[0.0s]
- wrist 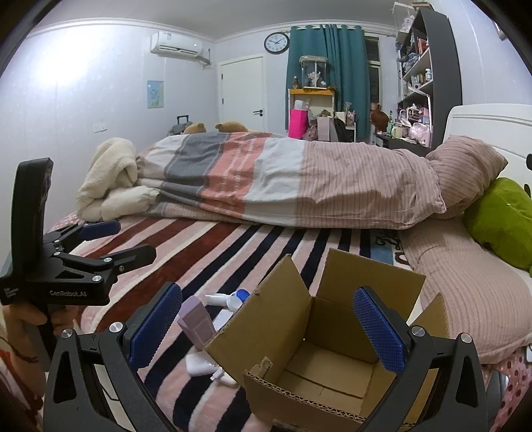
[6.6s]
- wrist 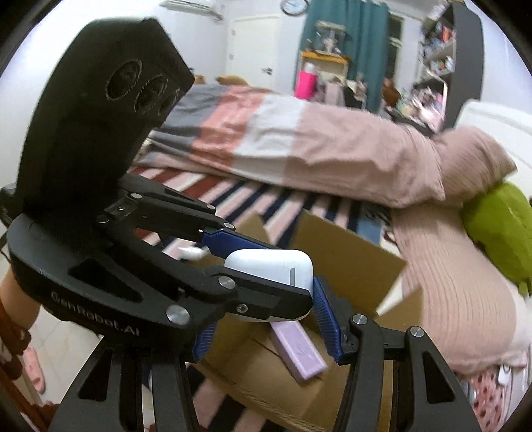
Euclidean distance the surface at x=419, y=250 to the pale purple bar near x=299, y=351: 33.8 centimeters
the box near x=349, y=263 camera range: 20.8 centimeters
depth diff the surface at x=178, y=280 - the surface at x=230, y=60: -248.1 centimeters
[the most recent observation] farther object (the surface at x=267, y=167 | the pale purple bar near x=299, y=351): the surface at x=267, y=167
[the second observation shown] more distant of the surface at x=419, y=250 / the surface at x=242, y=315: the surface at x=419, y=250
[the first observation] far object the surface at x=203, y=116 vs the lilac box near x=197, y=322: the surface at x=203, y=116
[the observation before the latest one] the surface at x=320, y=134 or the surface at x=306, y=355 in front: the surface at x=306, y=355
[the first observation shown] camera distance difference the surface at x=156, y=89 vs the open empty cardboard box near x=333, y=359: 171.0 centimeters
